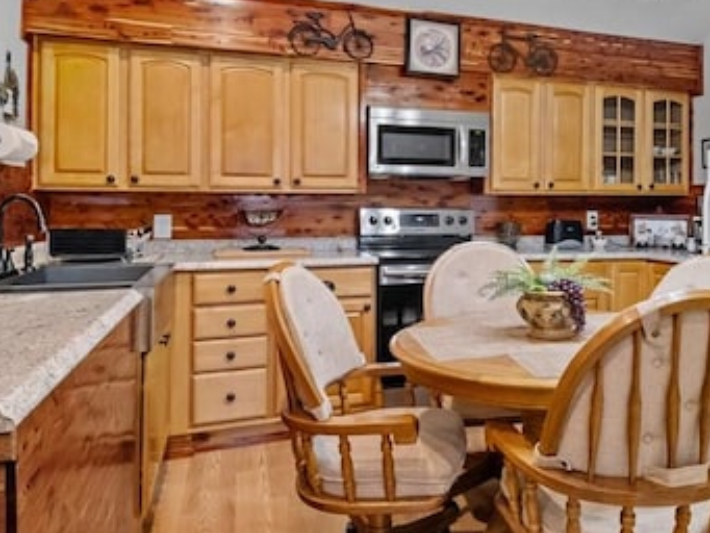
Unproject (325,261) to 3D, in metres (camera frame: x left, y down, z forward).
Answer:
(0.13, -0.04, 3.27)

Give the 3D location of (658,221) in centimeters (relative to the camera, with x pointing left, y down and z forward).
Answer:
(-229, -33, 402)

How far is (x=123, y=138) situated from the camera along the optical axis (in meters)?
3.43

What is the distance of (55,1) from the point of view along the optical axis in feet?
10.9

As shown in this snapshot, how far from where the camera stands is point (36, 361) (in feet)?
3.31

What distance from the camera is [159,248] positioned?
367 centimetres

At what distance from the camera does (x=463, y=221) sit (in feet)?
13.0

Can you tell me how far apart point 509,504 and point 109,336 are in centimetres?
102

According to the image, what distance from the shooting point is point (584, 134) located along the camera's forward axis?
3.93m

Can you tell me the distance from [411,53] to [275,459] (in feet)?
8.34

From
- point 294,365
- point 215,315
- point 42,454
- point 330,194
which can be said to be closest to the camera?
point 42,454

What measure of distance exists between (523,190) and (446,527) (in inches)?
97.4

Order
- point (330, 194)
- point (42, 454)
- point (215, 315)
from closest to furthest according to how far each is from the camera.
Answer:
point (42, 454), point (215, 315), point (330, 194)

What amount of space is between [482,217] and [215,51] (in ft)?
6.71

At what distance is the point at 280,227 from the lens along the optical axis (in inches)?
151

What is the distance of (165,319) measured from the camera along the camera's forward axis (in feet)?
8.65

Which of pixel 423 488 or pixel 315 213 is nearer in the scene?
pixel 423 488

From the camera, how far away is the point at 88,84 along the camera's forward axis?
11.1 feet

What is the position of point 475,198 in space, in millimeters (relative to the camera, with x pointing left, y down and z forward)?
(-889, -491, 4079)

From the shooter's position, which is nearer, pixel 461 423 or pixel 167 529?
pixel 461 423

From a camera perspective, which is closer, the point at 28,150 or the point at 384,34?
the point at 28,150

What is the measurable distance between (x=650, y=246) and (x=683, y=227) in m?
0.27

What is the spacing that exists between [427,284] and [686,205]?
2925 mm
